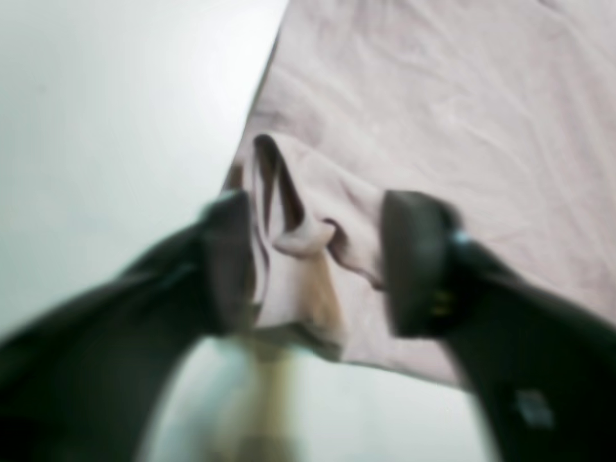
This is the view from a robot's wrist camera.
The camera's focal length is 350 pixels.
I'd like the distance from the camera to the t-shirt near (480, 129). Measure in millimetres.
196 millimetres.

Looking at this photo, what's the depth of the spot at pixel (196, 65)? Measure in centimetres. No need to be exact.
15 centimetres.

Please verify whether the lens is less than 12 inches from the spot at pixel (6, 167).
Yes.

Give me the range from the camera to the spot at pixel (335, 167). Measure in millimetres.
160 millimetres.

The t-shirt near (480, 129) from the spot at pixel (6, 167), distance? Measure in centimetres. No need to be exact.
22 centimetres.

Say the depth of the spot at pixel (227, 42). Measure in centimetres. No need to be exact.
15 centimetres.

